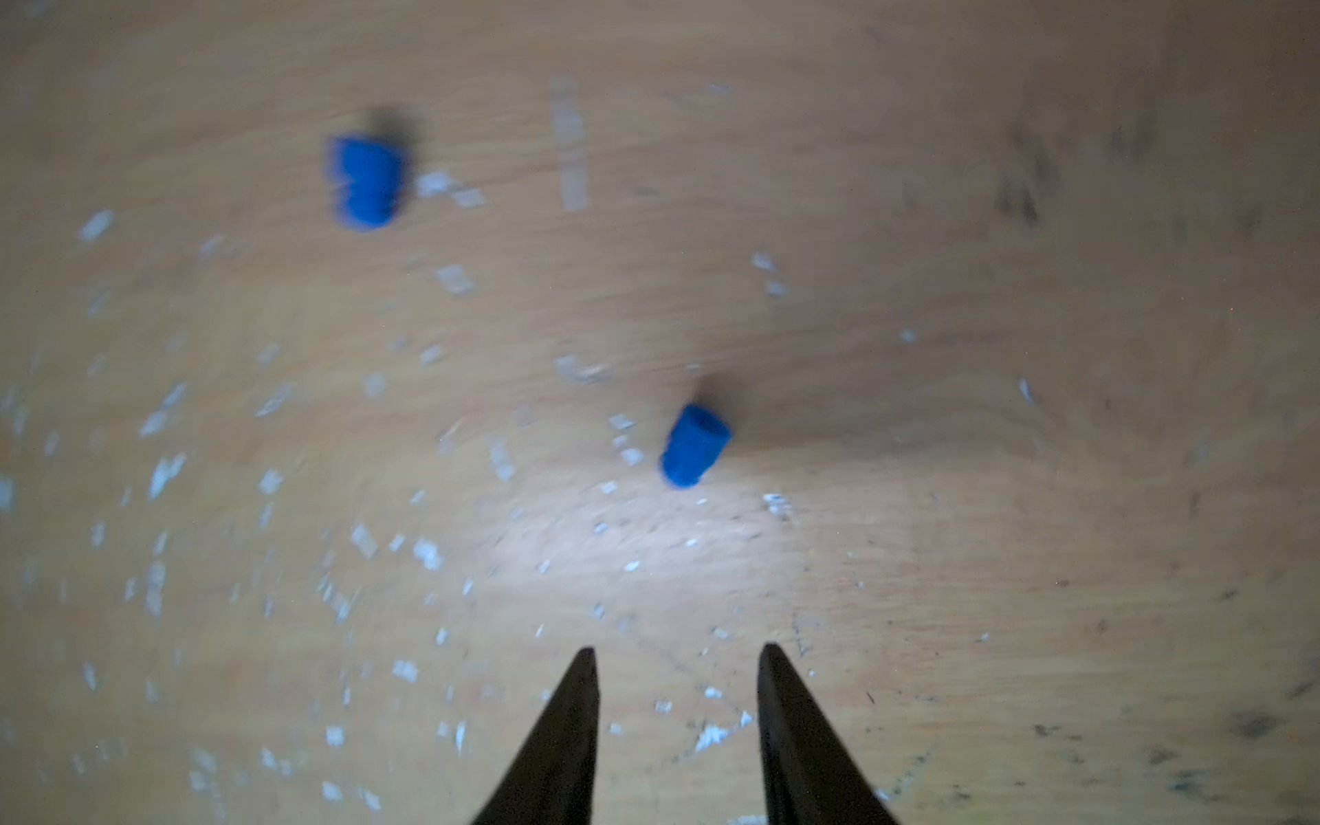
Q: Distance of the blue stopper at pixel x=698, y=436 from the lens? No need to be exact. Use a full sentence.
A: The blue stopper at pixel x=698, y=436 appears at a camera distance of 13 cm.
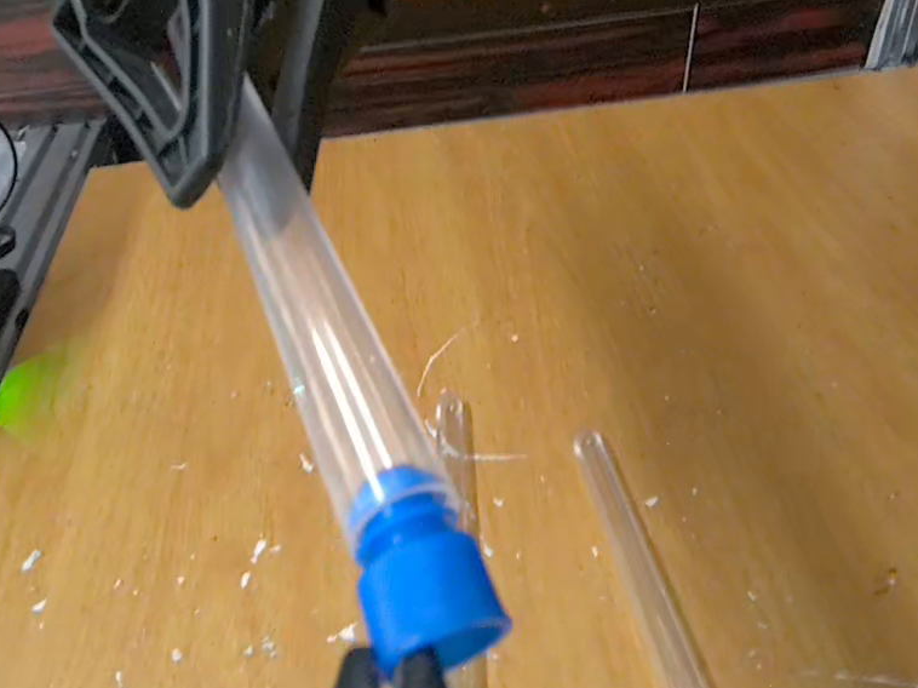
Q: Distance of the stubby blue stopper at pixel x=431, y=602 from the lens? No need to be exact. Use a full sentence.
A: The stubby blue stopper at pixel x=431, y=602 appears at a camera distance of 9 cm.
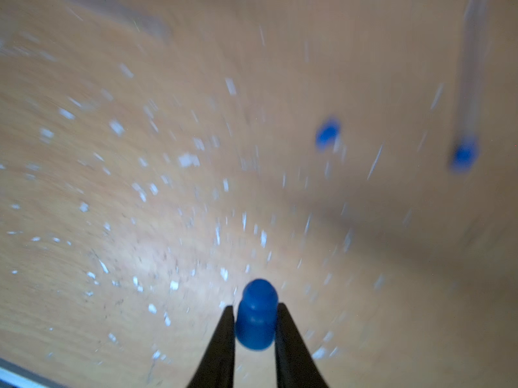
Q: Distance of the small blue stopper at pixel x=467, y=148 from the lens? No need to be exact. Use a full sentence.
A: The small blue stopper at pixel x=467, y=148 appears at a camera distance of 21 cm.
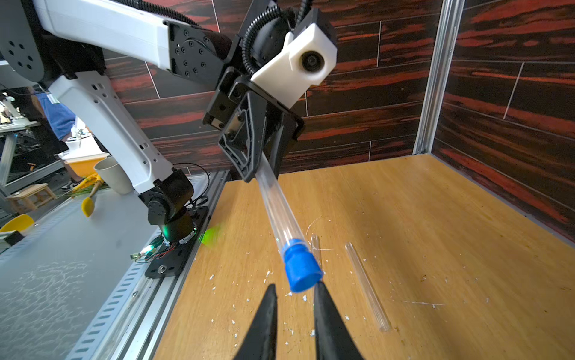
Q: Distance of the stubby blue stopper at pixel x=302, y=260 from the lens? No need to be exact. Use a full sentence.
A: The stubby blue stopper at pixel x=302, y=260 appears at a camera distance of 10 cm.
